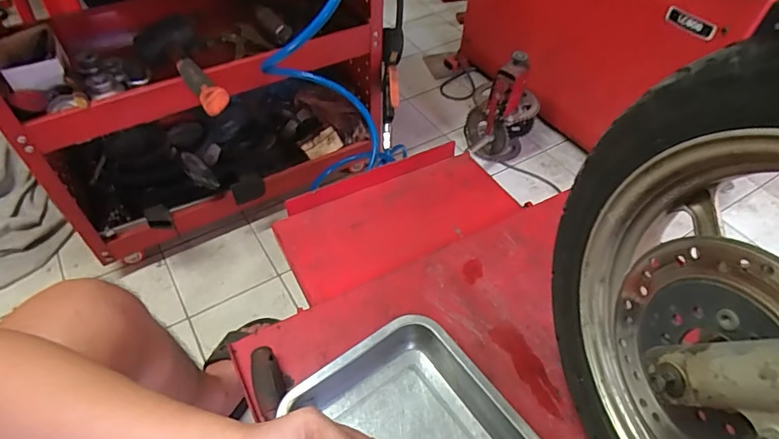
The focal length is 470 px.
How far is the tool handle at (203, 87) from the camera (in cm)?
75.4
